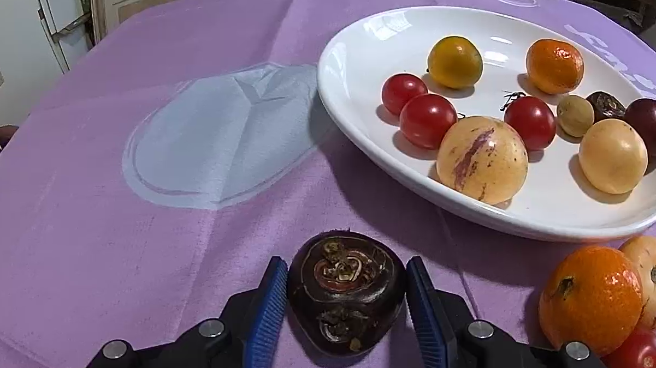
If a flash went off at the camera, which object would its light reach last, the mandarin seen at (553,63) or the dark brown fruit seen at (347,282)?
The mandarin

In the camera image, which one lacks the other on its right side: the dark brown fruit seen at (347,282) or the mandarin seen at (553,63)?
The mandarin

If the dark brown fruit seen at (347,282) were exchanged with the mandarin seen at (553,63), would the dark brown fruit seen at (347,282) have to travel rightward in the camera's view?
Yes

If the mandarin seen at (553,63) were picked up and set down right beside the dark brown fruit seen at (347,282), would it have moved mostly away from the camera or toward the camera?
Toward the camera

